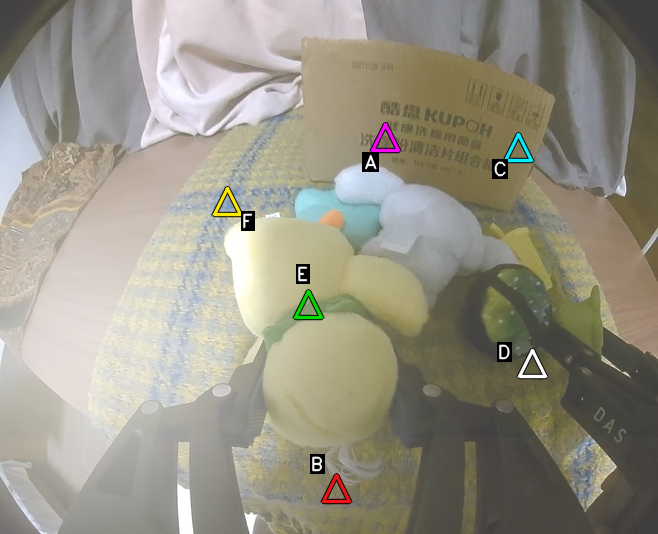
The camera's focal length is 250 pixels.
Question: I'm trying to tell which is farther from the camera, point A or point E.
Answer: point A

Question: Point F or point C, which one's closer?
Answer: point C

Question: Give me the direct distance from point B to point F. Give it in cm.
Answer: approx. 26.7 cm

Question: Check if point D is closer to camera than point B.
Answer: no

